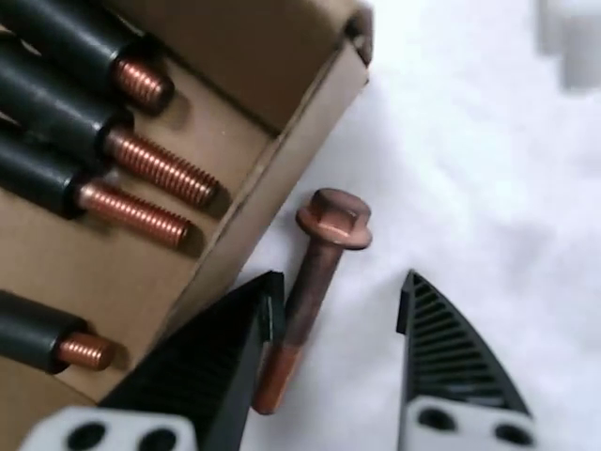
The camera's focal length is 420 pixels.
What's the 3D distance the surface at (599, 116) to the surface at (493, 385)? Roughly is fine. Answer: 71 mm
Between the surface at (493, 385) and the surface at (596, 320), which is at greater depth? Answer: the surface at (596, 320)
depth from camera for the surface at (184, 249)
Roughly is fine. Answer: 128 mm
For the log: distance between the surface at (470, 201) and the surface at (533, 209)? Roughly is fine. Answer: 16 mm
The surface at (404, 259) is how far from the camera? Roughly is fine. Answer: 121 mm
